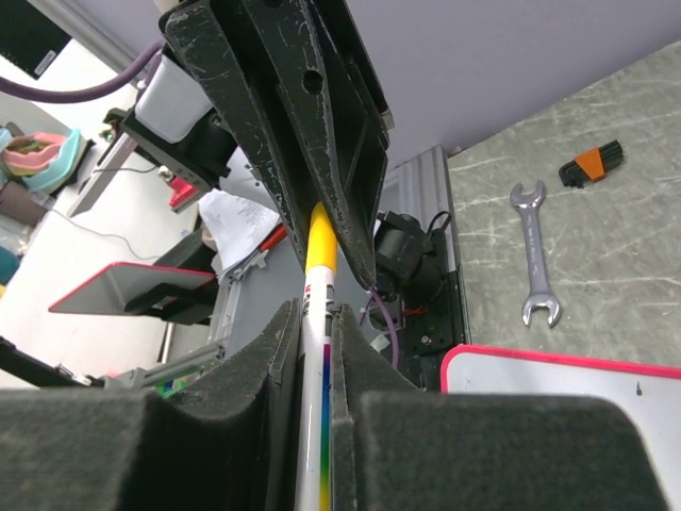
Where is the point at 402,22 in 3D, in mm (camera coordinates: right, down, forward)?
(90, -334, 659)

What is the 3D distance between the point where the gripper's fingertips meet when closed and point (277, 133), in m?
0.080

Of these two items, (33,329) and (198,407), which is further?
(33,329)

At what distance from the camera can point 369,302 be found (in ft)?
2.345

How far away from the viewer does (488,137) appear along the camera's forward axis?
2.482 ft

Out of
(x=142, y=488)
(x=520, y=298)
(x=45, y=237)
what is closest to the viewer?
(x=142, y=488)

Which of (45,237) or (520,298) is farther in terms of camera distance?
(45,237)

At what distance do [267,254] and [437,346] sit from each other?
0.524 metres

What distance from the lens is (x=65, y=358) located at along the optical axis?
91.61 inches

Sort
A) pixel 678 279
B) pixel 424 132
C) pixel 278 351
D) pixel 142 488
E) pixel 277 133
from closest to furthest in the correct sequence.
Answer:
pixel 142 488
pixel 278 351
pixel 277 133
pixel 678 279
pixel 424 132

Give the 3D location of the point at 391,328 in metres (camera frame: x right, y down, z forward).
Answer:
(0.070, 0.101, 0.640)

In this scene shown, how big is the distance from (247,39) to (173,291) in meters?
1.113

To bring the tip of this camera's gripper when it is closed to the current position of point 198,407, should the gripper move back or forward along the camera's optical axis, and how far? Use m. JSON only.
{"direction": "back", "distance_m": 0.082}

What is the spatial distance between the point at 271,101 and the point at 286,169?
3.0 centimetres

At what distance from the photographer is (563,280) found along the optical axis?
1.782 ft

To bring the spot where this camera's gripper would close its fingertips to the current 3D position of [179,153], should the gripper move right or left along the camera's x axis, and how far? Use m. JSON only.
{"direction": "left", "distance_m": 0.155}

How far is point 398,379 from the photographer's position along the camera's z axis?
86 millimetres

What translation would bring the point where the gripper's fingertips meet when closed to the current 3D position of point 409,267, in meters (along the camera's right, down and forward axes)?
(0.090, -0.003, 0.413)

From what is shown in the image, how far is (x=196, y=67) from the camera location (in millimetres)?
180

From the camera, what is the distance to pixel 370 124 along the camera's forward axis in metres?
0.212

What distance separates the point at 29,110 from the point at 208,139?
3.021 m

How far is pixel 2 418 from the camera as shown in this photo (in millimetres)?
33

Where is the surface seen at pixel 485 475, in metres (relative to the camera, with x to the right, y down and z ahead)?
(0.010, 0.015, 0.031)

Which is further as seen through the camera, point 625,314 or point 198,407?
point 625,314

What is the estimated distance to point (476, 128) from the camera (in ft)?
2.588

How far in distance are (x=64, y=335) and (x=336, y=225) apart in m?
2.639

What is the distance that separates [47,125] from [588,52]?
3.157 metres
